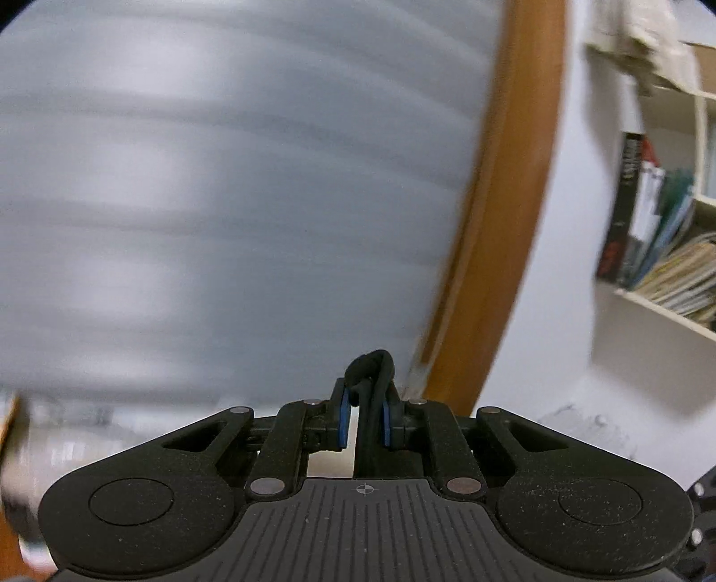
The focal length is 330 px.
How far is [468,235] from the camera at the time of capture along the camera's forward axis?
1.581ft

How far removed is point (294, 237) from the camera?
39.5cm

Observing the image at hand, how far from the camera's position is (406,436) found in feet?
0.311

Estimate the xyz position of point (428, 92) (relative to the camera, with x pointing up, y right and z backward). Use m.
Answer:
(0.291, 0.087, -0.390)

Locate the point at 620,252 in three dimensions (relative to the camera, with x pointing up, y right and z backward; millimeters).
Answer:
(117, 592, -600)

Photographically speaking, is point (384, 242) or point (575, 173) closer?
point (384, 242)

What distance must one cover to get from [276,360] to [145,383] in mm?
185

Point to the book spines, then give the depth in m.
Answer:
(632,196), 0.557 m

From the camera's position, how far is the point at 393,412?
10.2cm

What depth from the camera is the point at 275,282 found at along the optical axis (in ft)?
1.323

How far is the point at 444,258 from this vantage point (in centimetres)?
51.5

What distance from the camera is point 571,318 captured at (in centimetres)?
69.9

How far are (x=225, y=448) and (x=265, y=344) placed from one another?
0.364 m

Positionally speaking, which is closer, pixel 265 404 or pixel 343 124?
pixel 343 124

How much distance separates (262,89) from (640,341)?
1.079m

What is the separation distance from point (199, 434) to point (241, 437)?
0.042 ft

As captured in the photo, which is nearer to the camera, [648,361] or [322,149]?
[322,149]

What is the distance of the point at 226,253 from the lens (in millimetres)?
359
